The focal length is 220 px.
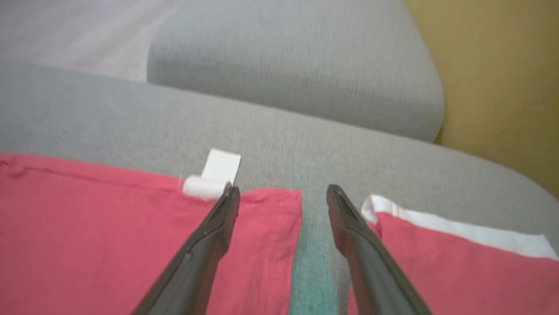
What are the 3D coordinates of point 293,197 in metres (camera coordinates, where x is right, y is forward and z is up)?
(0.009, 0.143, -0.016)

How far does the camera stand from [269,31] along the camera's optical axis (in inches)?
14.31

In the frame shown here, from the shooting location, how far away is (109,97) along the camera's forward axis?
21.7 centimetres

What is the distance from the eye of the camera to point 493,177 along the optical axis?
0.247 m

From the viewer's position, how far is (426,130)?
1.236 ft

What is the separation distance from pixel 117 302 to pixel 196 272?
0.258 ft

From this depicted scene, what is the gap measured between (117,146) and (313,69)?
292 millimetres

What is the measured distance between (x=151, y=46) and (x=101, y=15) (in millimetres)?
1128

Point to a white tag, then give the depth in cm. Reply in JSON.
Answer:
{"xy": [218, 170], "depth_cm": 17.1}

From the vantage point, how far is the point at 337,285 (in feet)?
0.438

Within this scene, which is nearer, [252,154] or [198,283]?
[198,283]

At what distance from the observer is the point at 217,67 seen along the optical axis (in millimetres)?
345

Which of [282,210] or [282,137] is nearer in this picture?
[282,210]

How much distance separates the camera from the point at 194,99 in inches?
9.50

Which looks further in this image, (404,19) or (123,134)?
(404,19)

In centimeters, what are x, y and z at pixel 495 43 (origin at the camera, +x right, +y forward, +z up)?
(34.7, 32.4, 21.0)

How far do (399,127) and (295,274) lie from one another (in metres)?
0.338

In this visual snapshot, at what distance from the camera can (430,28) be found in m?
0.518
